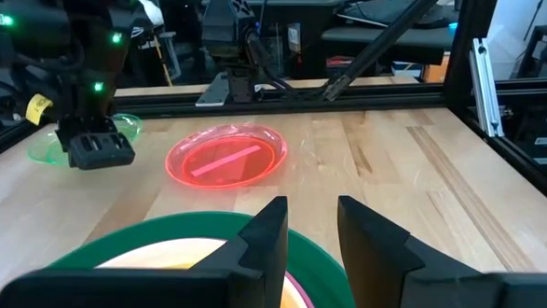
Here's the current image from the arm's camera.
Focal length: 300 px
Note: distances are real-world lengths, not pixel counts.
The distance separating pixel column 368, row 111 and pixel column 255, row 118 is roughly 19.1 centimeters.
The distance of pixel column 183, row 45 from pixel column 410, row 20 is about 285.8 centimeters.
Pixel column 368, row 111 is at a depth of 50.6 centimeters.
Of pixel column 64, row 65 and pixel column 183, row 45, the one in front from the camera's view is pixel column 64, row 65.
